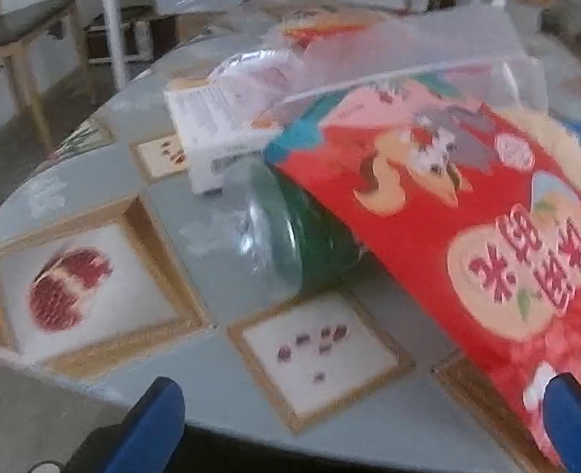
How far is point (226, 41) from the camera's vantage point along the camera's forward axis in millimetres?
565

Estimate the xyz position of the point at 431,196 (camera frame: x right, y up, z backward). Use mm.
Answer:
(61, 18, -190)

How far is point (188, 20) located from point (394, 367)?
1480 mm

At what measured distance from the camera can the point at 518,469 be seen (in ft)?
0.523

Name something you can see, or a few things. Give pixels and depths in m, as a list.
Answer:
- tiled-pattern table (217, 260): 0.263 m
- red snack bag (495, 238): 0.184 m

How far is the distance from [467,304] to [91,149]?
33.1cm

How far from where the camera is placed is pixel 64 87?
165.1 cm

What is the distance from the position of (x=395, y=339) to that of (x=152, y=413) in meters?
0.150

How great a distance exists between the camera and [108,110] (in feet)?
1.367

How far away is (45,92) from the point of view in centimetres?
159.3

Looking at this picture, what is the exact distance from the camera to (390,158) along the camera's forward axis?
19.9cm

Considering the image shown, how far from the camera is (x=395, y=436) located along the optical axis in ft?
0.584

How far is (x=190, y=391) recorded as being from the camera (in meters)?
0.199

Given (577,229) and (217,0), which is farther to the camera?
(217,0)

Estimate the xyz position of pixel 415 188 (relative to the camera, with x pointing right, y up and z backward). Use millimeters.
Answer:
(54, 22, -191)

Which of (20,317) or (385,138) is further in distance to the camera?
(20,317)

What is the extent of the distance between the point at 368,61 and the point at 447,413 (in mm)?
194

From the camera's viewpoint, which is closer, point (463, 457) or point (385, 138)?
point (463, 457)
